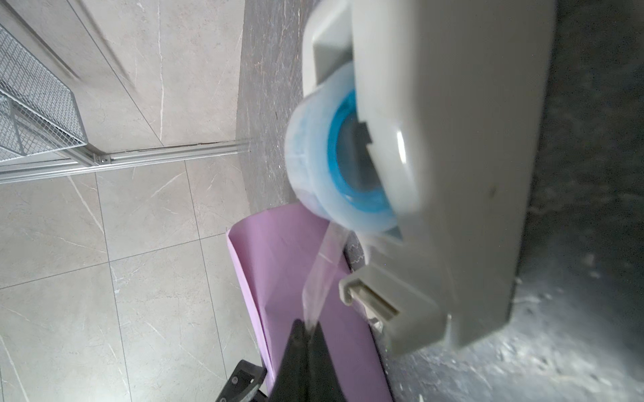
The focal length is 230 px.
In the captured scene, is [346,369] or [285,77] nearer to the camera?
[346,369]

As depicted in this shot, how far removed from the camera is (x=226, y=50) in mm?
432

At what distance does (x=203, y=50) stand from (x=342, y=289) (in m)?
0.49

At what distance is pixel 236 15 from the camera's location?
14.57 inches

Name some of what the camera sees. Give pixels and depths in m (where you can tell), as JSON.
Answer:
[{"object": "grey-white tape dispenser", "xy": [453, 174], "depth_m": 0.057}, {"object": "clear tape strip", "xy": [320, 278]}]

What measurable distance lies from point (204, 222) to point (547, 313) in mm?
828

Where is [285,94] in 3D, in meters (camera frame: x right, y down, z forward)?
(-0.026, -0.108, 0.245)

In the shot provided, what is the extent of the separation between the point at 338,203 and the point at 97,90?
611 millimetres

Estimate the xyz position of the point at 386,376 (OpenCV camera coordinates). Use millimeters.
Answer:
(57, 120, 164)

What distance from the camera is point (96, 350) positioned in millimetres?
632

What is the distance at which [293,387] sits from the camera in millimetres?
60

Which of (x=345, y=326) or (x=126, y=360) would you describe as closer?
(x=345, y=326)

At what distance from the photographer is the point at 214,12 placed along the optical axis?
358 mm

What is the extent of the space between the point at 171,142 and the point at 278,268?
0.74 m

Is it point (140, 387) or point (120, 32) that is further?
point (140, 387)

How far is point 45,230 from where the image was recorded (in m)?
0.64

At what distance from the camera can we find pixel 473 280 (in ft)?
0.23

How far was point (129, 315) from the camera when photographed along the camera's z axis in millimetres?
668
